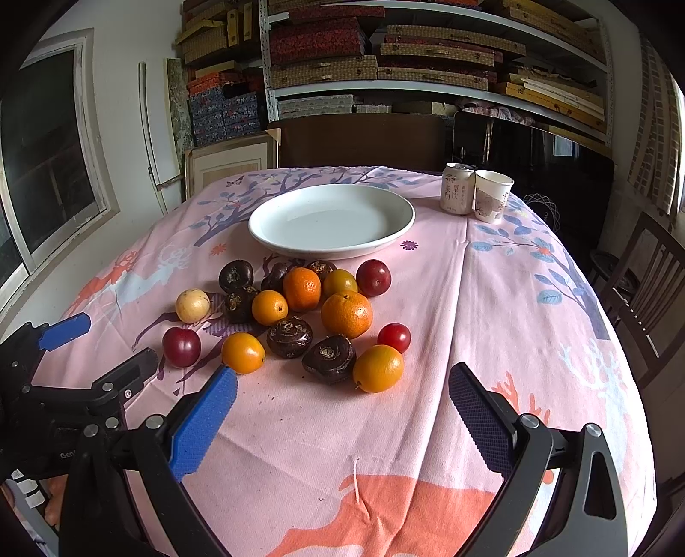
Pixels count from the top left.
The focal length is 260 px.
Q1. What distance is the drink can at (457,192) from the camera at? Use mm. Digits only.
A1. 419

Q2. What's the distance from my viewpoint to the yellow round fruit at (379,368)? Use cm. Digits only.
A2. 18.8

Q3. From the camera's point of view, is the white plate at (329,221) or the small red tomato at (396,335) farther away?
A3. white plate

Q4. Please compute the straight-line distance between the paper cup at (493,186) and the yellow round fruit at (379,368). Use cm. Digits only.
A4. 37.0

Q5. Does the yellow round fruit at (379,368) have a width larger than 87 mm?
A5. no

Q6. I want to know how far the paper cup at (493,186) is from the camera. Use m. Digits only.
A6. 0.367

